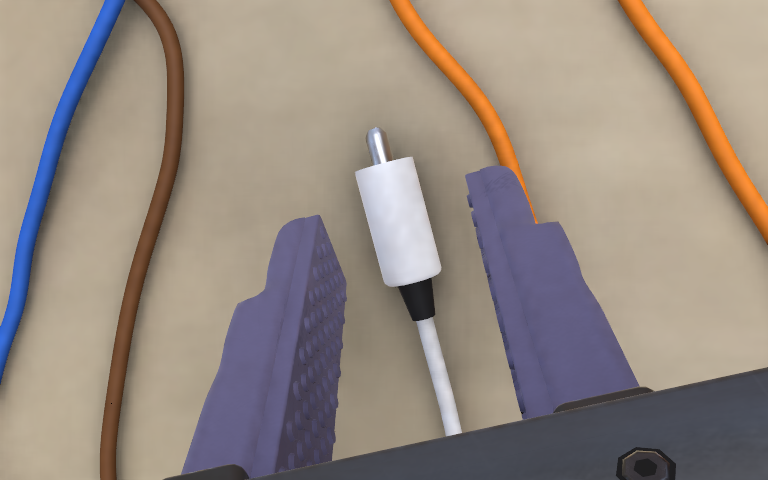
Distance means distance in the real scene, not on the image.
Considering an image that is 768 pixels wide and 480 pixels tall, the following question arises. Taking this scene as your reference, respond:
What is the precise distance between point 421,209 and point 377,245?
0.014 m

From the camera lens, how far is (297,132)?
0.177m

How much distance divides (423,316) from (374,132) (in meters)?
0.047

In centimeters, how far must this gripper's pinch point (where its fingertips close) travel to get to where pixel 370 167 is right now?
1.9

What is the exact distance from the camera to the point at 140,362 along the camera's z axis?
188mm

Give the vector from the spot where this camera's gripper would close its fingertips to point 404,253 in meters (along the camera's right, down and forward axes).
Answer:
(0.001, 0.005, 0.008)

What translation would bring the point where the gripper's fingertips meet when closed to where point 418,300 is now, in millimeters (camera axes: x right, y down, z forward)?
(4, 17, 13)

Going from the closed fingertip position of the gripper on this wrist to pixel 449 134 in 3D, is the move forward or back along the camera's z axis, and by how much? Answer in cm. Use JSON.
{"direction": "forward", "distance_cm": 1.9}

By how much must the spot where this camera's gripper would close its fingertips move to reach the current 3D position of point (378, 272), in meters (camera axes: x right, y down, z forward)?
(-0.006, 0.011, 0.025)

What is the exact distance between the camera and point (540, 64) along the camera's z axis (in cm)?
16.7

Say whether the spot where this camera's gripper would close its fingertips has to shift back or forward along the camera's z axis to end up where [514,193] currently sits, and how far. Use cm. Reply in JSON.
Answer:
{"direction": "back", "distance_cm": 2.2}

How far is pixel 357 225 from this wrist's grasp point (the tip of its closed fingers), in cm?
2.7

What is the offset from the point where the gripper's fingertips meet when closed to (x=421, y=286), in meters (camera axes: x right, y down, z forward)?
(0.005, 0.014, 0.012)

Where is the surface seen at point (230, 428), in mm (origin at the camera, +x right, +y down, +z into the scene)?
(-22, 27, 95)

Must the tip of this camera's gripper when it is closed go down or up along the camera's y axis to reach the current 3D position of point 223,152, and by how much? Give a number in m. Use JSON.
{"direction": "up", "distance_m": 0.021}

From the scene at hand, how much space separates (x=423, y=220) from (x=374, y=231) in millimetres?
12

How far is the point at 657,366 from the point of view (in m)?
0.170

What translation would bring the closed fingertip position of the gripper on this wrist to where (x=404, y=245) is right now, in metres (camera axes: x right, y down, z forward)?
(0.001, 0.004, 0.008)

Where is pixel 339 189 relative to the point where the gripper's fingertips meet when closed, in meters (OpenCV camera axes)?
(-0.016, -0.011, 0.024)

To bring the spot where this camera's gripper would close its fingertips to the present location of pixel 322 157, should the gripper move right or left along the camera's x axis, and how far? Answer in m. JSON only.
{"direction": "left", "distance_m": 0.021}
